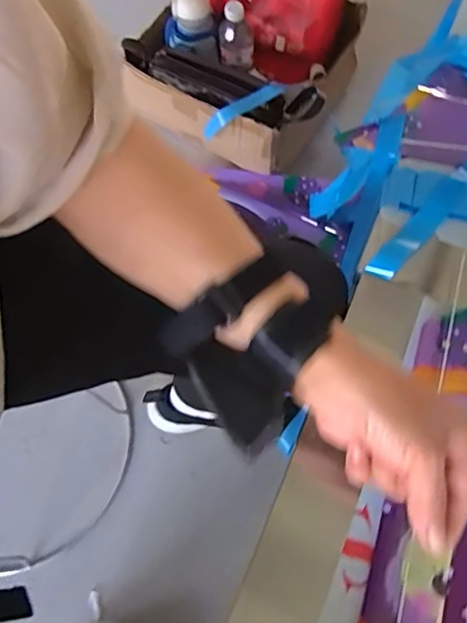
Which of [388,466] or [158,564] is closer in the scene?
[388,466]

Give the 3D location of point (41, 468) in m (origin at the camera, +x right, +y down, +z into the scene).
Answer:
(-0.300, 0.244, 0.885)

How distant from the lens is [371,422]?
292 millimetres

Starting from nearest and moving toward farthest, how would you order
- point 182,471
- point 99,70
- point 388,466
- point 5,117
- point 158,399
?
point 5,117 < point 99,70 < point 388,466 < point 158,399 < point 182,471

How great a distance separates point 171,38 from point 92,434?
743 millimetres

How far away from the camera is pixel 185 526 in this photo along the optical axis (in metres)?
0.850

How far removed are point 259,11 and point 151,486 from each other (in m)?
0.889

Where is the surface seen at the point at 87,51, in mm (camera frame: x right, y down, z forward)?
(-74, -133, 269)

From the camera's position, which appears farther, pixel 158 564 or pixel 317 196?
pixel 317 196

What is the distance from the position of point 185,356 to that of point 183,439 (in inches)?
22.85

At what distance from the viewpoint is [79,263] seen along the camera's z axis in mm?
446

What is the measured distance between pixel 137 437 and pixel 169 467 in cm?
7.1

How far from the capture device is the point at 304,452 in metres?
0.469

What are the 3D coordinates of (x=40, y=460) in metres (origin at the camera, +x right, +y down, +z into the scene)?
(-0.303, 0.232, 0.886)

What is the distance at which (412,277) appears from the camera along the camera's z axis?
0.469m

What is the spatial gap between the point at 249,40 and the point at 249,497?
0.794 meters

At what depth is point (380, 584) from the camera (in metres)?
0.374

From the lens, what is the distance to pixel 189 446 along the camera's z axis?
0.875 m

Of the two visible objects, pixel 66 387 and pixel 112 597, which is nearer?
pixel 66 387

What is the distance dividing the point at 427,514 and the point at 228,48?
93.2cm

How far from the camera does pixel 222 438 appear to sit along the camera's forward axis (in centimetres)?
86.6

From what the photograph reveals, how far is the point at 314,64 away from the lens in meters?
1.034

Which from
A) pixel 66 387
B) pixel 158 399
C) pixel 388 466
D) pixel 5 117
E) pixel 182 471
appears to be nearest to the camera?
pixel 5 117
